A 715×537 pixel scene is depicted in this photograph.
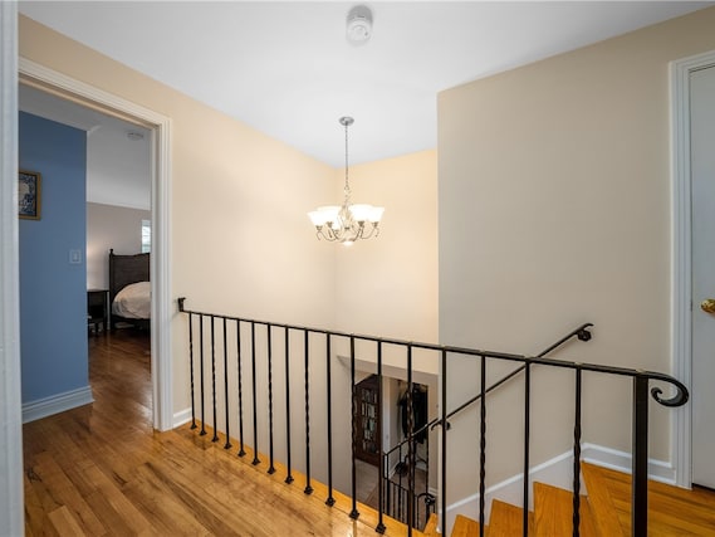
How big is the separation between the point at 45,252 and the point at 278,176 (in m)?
2.02

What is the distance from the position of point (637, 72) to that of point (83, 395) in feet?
14.9

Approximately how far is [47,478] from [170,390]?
67 cm

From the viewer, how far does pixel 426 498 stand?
470 cm

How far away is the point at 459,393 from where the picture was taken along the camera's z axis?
7.32 feet

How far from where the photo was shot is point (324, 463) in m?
3.96

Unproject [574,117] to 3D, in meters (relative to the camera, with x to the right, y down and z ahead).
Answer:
(1.32, -0.92, 1.88)

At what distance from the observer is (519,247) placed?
205 centimetres

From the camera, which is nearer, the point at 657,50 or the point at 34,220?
the point at 657,50

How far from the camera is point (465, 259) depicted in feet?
7.33

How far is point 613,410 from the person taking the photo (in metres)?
1.74

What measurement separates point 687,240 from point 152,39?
3119mm

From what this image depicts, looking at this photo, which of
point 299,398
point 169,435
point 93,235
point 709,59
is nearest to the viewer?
point 709,59

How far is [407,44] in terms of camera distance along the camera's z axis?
1827 mm

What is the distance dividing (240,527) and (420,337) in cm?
248

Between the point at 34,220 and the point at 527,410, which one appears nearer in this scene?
the point at 527,410

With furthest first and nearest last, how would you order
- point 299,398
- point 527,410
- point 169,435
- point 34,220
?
1. point 299,398
2. point 34,220
3. point 169,435
4. point 527,410

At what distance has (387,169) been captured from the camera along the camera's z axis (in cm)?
369

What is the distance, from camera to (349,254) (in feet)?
13.1

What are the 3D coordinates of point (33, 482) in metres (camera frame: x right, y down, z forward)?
(-1.69, 1.11, 1.58)

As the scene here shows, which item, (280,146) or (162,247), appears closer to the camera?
(162,247)

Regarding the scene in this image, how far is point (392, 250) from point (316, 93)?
1903 millimetres

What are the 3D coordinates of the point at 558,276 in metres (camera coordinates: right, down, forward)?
(1.25, 0.05, 1.92)
